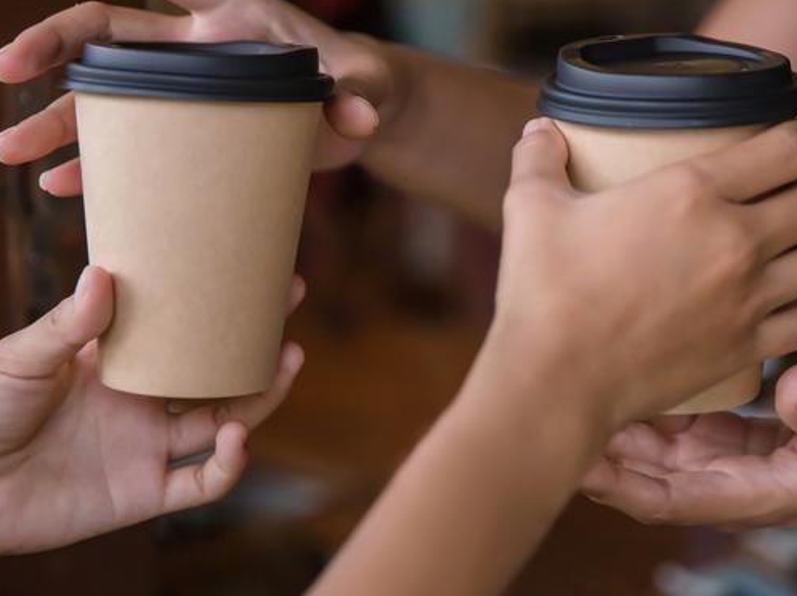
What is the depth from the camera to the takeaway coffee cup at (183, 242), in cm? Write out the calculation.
Opposite edges: (199, 43), (199, 401)
Physical size parallel to the image plane ≈ 12.1 cm
Size in pixels = 401 - 43 = 358 px
Focal length ≈ 2300 px
Distance from the camera = focal length · physical size / size in pixels = 2300 · 12.1 / 358 = 77.7 cm
